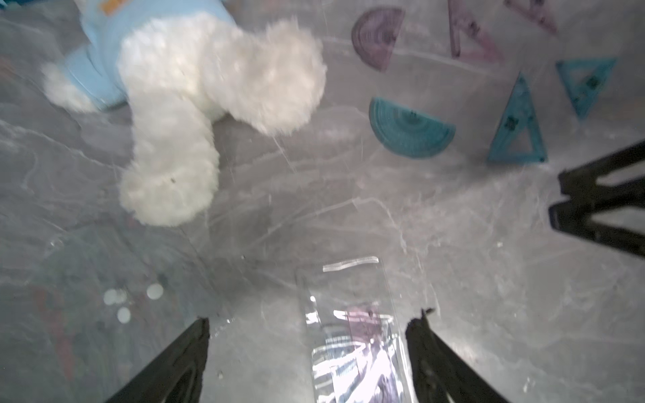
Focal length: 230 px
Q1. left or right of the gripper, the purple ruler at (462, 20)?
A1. Right.

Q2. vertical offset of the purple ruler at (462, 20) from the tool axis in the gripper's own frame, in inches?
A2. Up by 6.2 in.

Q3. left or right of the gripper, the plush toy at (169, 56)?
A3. Left.

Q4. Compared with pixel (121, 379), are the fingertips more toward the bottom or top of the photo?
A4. Top.

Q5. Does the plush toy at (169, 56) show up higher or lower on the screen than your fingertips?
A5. Higher.

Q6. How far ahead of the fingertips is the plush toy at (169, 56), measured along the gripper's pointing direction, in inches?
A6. 6.3 in.

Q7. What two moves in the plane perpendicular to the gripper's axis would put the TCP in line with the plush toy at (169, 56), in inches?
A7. Left by 4.7 in, up by 4.2 in.

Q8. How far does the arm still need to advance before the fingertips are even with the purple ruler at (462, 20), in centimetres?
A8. 31.2 cm.

